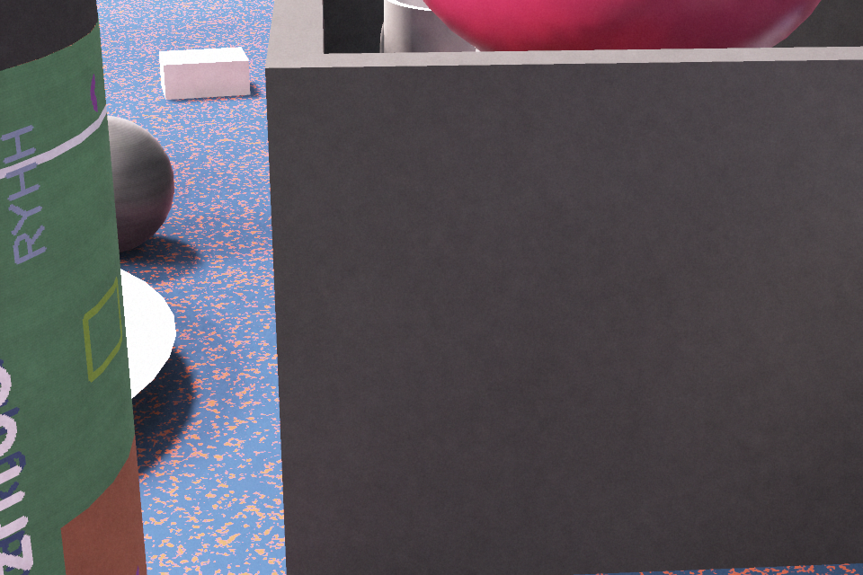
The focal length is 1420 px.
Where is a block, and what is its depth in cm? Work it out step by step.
Location: (204, 73)
Edge pixels: (161, 75), (248, 70)
Size in the image = √((248 - 161)² + (75 - 70)²) = 87 px
True size ≈ 4.3 cm
Depth = focal length × true size / size in the image = 1420 × 4.3 / 87 = 70.2 cm
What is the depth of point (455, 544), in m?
0.321
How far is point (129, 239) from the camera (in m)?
0.498
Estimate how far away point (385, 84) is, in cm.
27.9
